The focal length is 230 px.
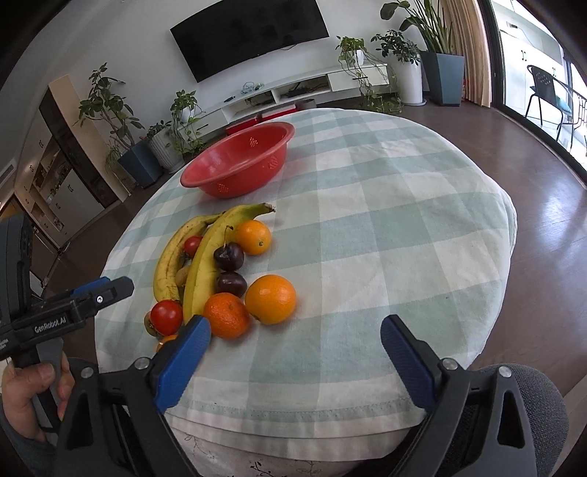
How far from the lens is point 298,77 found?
4.970ft

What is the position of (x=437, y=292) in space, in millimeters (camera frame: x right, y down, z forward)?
(112, 29, 148)

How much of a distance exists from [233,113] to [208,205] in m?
2.10

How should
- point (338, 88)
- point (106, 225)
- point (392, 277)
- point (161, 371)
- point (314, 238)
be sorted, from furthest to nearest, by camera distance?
1. point (106, 225)
2. point (338, 88)
3. point (314, 238)
4. point (392, 277)
5. point (161, 371)

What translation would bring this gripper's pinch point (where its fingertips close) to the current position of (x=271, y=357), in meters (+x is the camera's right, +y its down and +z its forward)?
(-0.018, 0.042, 0.030)

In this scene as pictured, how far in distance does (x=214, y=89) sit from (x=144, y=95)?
833 millimetres

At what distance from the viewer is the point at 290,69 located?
1623mm

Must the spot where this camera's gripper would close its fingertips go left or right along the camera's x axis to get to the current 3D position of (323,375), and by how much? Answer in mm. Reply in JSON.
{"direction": "right", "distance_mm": 19}

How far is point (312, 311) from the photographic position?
176 millimetres

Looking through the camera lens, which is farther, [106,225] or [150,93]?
[106,225]

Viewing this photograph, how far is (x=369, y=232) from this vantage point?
0.21m

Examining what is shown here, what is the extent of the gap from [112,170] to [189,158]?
129.4 centimetres

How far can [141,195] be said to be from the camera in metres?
2.16

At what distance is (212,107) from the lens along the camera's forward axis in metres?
1.78

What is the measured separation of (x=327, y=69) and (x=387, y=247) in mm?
2120

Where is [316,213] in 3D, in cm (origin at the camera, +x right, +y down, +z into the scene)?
(2.5, -4.6, 24.6)

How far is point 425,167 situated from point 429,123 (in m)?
1.56

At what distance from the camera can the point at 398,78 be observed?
1.34 metres

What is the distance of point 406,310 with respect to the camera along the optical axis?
0.15 meters

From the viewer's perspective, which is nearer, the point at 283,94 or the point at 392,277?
the point at 392,277

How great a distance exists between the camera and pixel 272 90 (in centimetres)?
156.4

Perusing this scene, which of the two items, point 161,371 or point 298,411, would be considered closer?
point 161,371

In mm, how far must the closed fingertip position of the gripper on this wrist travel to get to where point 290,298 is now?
36

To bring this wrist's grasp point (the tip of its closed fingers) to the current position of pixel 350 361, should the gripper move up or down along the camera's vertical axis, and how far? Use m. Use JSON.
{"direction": "down", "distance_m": 0.037}

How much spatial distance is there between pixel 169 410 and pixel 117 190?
10.853 ft

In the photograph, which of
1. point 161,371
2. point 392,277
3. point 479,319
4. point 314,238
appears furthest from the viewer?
point 314,238

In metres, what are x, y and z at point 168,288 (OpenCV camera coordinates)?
(-0.134, 0.036, 0.212)
